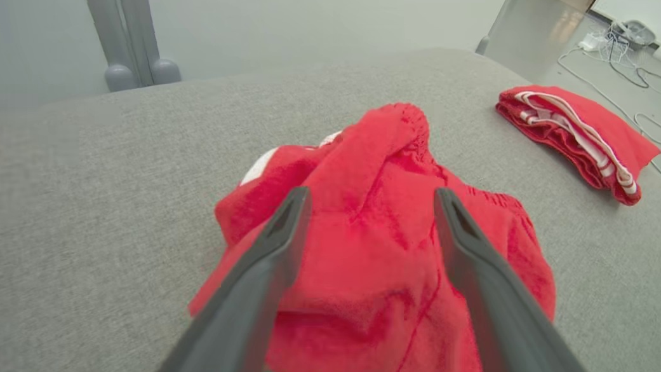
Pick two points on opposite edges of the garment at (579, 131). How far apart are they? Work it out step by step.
Physical span ≈ 15.2 cm
Edge pixels: (521, 86), (637, 176)
Span in the image = √((637 - 521)² + (176 - 86)²) = 147 px
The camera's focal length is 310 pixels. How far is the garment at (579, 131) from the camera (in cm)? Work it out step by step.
Depth = focal length × physical span / span in the image = 310 × 15.2 / 147 = 32.1 cm
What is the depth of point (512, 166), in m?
0.308
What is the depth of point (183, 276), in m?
0.162
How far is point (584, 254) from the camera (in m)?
0.255
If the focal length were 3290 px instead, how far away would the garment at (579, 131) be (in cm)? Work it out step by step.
Depth = focal length × physical span / span in the image = 3290 × 15.2 / 147 = 340.2 cm
